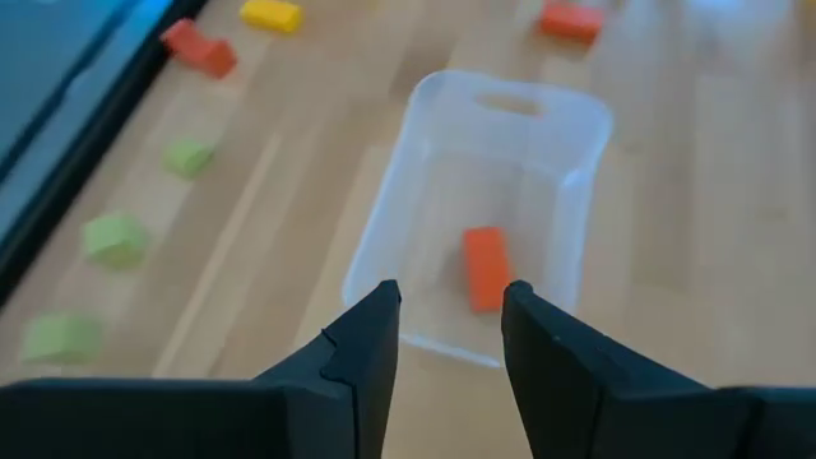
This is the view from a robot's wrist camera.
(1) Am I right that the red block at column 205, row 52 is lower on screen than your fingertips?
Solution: no
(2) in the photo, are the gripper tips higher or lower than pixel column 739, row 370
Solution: higher
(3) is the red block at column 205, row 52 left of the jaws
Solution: yes
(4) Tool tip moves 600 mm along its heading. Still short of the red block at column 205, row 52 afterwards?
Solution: no
